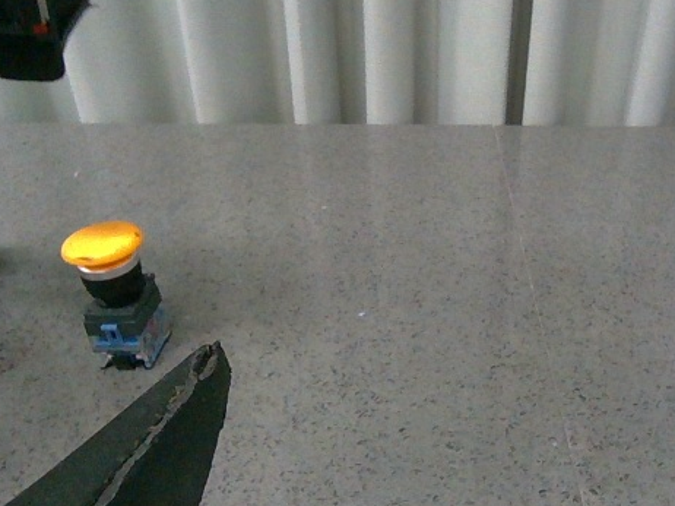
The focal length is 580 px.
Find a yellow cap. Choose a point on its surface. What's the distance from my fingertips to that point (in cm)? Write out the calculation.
Where the fingertips would meet: pixel (443, 358), depth ≈ 10.0 cm
Yellow cap: pixel (100, 246), depth ≈ 29.2 cm
Ahead = object depth - fingertip depth = 29.2 - 10.0 = 19.2 cm
Right of the fingertips ≈ -15.8 cm
Down from the fingertips ≈ -1.3 cm
Straight-line distance = √(ahead² + right² + down²) = √(19.2² + (-15.8)² + (-1.3)²) = 24.9 cm
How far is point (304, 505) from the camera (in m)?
0.255
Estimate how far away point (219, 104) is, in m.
0.684
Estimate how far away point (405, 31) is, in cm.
63.8
